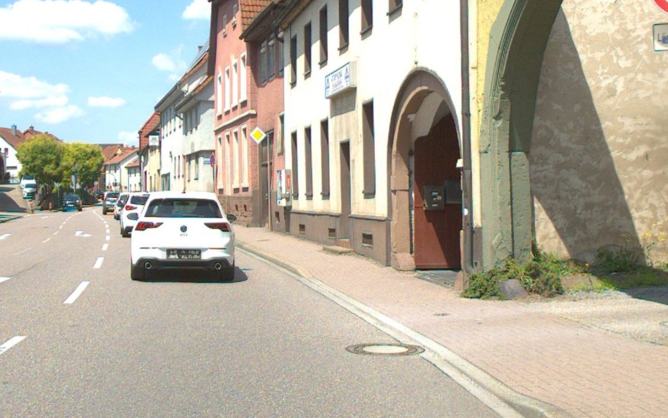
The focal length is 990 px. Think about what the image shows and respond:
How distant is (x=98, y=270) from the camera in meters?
18.1

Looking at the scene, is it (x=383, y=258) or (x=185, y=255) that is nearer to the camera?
(x=185, y=255)

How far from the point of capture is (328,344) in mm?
9795

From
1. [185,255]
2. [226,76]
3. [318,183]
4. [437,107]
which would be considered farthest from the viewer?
[226,76]

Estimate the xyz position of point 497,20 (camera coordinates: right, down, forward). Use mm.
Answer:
(2159, -2380, 13131)

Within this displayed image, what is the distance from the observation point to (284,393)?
7393 millimetres

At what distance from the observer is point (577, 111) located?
13.8 meters

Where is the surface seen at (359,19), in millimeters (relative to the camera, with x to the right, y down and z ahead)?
(518, -3711, 20222)

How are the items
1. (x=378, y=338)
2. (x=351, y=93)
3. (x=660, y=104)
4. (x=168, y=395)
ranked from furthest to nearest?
(x=351, y=93), (x=660, y=104), (x=378, y=338), (x=168, y=395)

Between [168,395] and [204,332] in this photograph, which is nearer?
[168,395]

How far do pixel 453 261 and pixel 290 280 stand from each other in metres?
3.18

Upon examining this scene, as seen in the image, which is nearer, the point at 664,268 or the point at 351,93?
the point at 664,268

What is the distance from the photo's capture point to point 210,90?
5018cm

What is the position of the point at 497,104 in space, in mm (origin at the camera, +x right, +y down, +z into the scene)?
(2165, -1322, 13178)

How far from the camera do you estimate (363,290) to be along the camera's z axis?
1485 centimetres

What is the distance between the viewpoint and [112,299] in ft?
43.7

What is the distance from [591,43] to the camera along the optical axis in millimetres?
13869

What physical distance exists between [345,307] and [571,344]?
4008 millimetres

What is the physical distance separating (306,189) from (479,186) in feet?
43.3

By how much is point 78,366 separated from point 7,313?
3.88 m

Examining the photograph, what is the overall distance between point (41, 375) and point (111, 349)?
1.35 metres

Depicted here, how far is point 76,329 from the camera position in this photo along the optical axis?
10535mm

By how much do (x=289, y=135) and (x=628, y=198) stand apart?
15.9m
